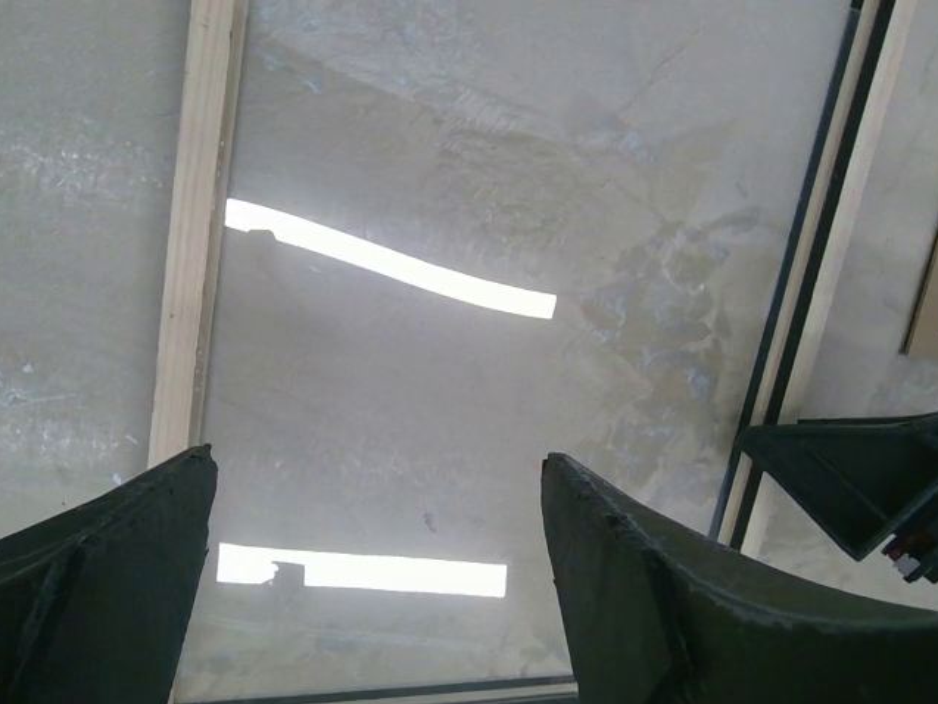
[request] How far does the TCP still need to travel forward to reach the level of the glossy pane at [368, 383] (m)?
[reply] approx. 0.106 m
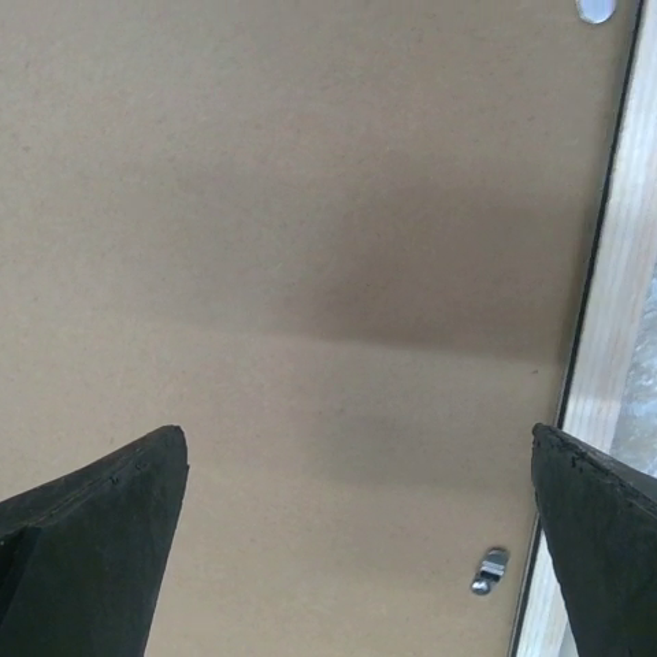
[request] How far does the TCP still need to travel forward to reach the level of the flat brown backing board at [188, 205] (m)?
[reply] approx. 0.068 m
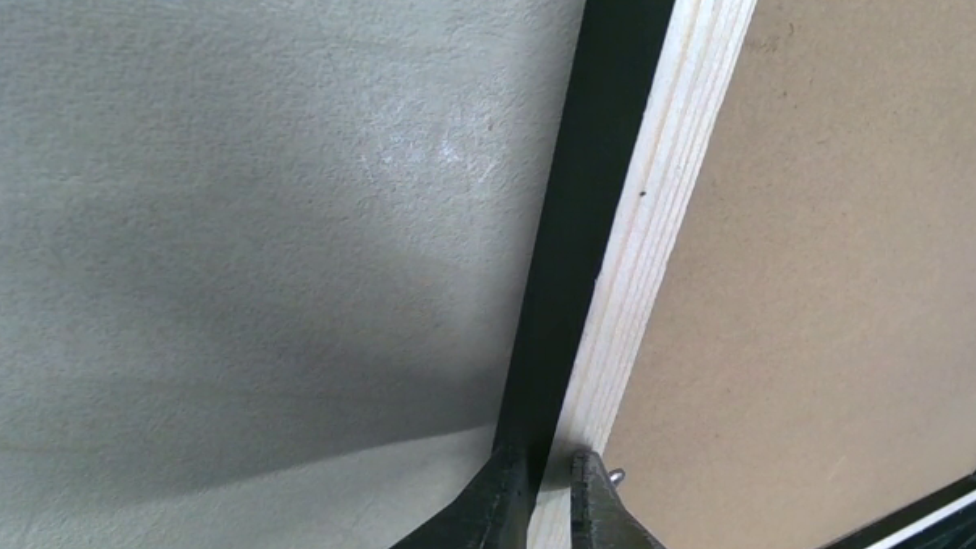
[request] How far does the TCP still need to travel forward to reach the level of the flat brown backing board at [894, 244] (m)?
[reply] approx. 0.070 m
